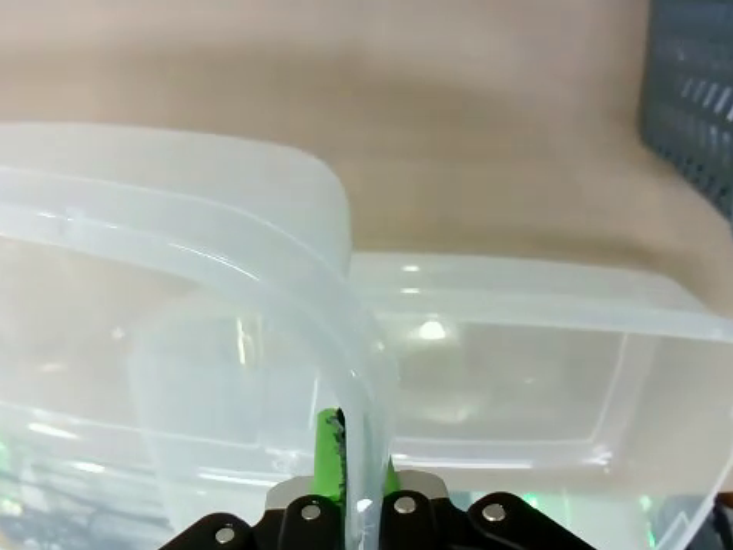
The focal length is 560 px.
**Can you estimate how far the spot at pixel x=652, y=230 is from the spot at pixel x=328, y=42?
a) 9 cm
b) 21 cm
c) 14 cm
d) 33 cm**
b)

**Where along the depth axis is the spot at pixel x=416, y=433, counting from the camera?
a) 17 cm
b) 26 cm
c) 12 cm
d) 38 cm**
d)

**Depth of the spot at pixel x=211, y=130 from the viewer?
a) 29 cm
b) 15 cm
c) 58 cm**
a)

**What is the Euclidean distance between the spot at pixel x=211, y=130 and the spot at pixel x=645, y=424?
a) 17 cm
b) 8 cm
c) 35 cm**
c)

